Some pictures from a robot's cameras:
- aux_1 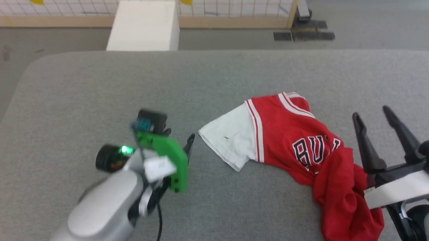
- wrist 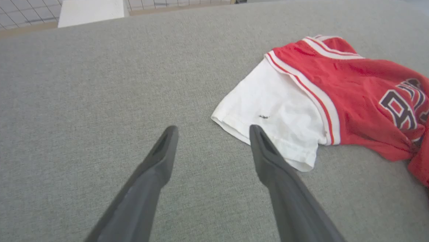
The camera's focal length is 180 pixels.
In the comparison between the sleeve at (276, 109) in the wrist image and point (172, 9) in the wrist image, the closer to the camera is the sleeve at (276, 109) in the wrist image.
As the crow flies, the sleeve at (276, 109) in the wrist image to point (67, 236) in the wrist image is 245 millimetres.
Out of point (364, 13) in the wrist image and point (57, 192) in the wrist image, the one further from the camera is point (364, 13) in the wrist image.
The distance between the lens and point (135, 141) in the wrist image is 190 millimetres.
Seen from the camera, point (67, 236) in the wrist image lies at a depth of 151 millimetres.
